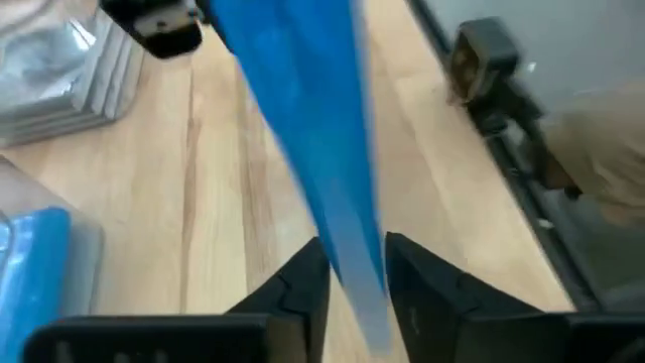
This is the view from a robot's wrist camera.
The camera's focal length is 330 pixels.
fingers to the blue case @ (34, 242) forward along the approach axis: 0.098 meters
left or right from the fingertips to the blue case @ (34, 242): left
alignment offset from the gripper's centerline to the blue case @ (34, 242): left: 0.210 meters / down: 0.058 meters
